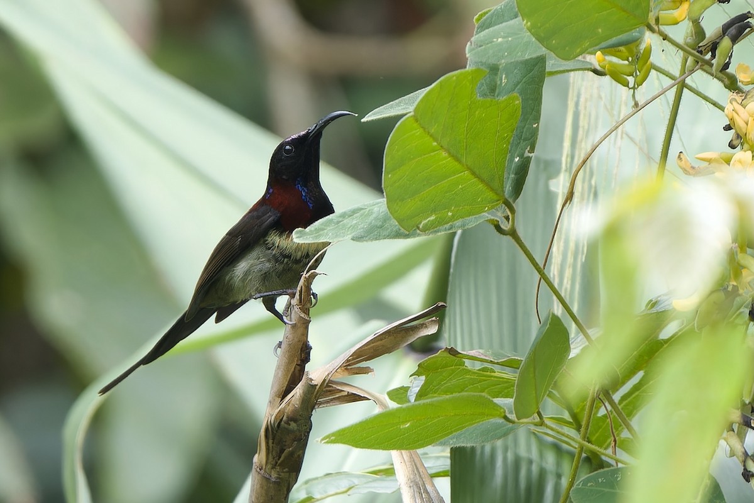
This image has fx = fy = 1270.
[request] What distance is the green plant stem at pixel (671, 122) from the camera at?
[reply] 453 millimetres
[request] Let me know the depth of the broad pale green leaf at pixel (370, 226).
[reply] 456 millimetres
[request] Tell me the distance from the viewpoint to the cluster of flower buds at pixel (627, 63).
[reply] 478 millimetres
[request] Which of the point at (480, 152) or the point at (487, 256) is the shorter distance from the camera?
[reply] The point at (480, 152)
